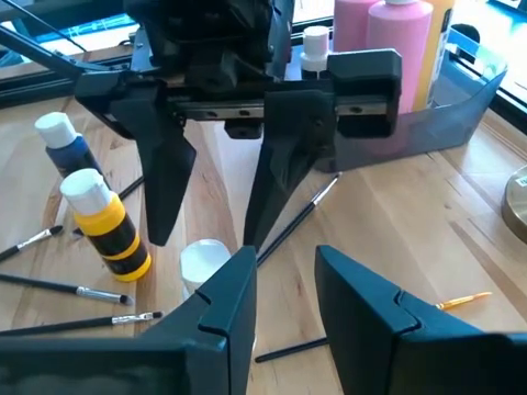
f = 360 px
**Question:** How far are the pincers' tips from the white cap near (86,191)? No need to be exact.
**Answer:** 17 cm

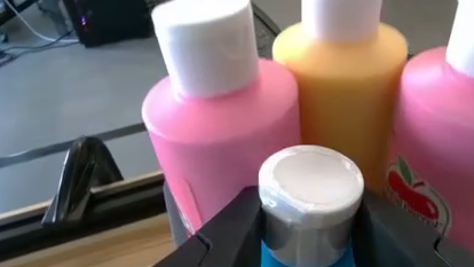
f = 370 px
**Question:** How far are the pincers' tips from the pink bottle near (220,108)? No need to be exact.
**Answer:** 4 cm

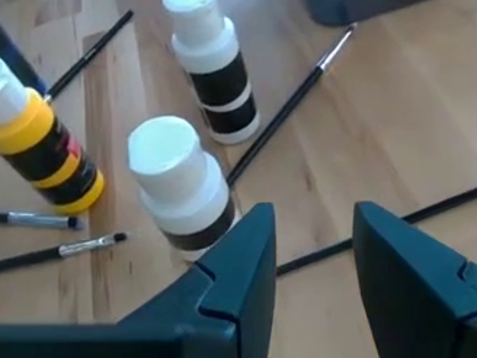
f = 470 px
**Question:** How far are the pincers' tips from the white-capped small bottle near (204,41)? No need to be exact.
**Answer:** 15 cm

